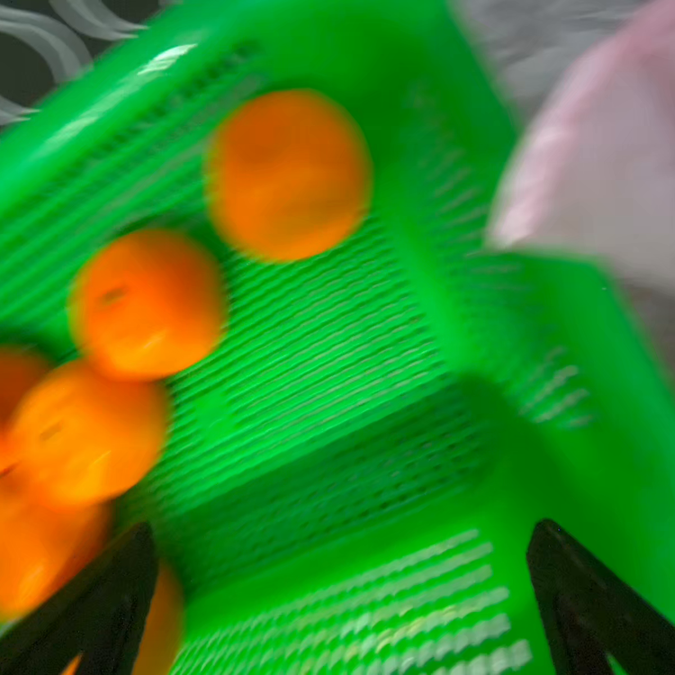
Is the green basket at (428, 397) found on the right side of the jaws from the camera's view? yes
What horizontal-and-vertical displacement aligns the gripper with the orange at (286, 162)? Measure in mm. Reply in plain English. The end effector points straight at the orange at (286, 162) after shifting 27 mm to the left and 76 mm up.
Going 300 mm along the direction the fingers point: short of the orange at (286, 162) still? no
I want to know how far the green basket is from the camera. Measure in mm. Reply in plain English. The picture puts the green basket at a depth of 206 mm.
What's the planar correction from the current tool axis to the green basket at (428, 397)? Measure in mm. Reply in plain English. The sideways and vertical offset from the gripper's axis to the green basket at (428, 397) is 43 mm to the right and 34 mm down.
